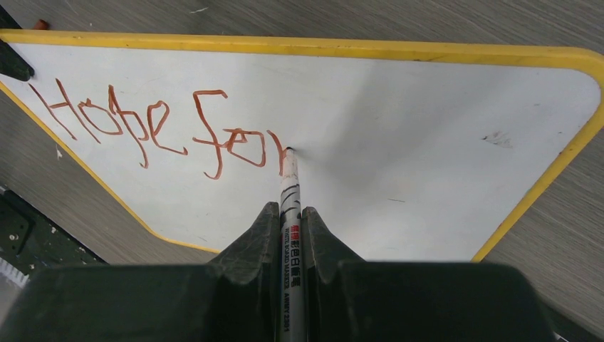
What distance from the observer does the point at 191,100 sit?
0.578 feet

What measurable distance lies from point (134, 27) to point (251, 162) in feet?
1.03

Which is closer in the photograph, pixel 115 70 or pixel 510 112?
pixel 510 112

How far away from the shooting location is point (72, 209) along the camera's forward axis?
1.485 ft

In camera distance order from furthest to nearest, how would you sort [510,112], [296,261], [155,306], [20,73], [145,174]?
[145,174], [20,73], [510,112], [296,261], [155,306]

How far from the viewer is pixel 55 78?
0.19m

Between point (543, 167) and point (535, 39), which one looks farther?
point (535, 39)

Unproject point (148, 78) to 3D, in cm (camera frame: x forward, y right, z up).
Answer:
(17.1, -8.4, 5.4)

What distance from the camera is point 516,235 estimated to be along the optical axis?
1.080ft

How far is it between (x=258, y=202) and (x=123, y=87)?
0.409 ft

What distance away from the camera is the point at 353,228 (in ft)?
0.80

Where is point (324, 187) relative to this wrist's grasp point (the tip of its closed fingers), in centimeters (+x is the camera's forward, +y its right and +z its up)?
(6.2, 2.1, 0.9)

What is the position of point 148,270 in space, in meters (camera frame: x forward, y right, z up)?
(0.034, -0.017, -0.011)

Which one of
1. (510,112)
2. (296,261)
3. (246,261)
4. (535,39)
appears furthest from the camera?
(535,39)

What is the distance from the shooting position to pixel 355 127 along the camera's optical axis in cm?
16.2

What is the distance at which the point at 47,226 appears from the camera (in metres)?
0.47

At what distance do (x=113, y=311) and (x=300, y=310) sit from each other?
69 mm

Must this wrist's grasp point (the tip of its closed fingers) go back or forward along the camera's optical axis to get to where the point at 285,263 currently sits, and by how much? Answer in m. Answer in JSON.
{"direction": "back", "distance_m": 0.043}

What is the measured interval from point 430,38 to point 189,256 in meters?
0.40

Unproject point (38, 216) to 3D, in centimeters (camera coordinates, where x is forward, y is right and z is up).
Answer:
(46.7, -39.8, -6.3)

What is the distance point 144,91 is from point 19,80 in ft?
0.32

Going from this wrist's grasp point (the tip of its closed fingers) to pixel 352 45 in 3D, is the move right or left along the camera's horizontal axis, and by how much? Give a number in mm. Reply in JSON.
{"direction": "right", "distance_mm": 25}

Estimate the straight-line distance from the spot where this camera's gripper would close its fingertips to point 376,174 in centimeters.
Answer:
6.6

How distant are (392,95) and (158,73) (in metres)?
0.12

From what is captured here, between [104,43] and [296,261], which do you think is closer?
[296,261]

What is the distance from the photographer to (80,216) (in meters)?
0.45

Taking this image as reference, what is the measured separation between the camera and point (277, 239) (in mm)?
112
